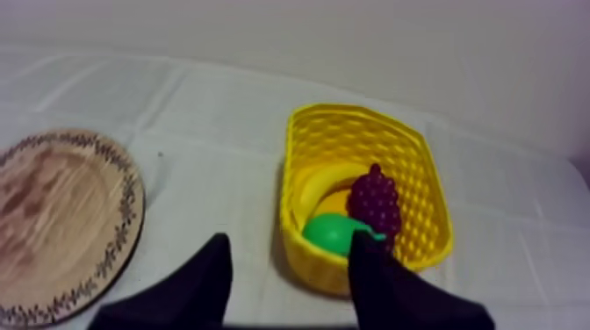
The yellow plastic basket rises 10.7 centimetres from the work surface.
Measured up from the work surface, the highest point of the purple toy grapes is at 5.7 centimetres.
